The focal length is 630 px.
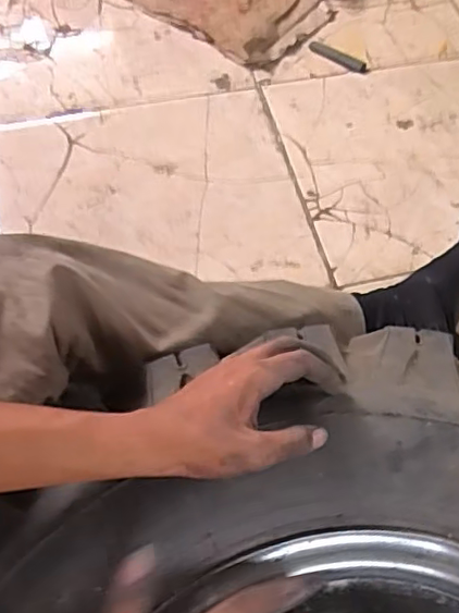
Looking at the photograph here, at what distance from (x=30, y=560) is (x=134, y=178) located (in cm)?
58.2

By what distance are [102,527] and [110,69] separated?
0.770 meters

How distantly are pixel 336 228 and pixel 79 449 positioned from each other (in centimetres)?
53.4

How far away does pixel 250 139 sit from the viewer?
0.921 meters

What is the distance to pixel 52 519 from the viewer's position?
440mm

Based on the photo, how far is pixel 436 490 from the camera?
435 mm

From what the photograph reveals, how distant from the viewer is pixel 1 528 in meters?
0.446

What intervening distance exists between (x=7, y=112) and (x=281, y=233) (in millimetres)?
453

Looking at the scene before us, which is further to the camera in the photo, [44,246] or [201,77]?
[201,77]

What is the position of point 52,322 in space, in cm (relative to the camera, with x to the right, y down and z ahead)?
(-12.1, 1.4, 47.3)

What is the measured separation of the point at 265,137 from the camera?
0.920 m

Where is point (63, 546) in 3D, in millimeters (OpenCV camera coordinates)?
(-107, 160, 431)

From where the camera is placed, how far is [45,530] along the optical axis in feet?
1.432

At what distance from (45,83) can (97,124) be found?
0.107 m

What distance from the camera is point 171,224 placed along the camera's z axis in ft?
2.827

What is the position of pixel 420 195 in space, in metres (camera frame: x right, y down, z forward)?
(0.264, -0.150, 0.851)

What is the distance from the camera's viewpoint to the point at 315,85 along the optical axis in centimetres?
98.1

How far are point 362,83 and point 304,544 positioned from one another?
2.453 ft

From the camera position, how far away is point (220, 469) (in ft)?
1.327
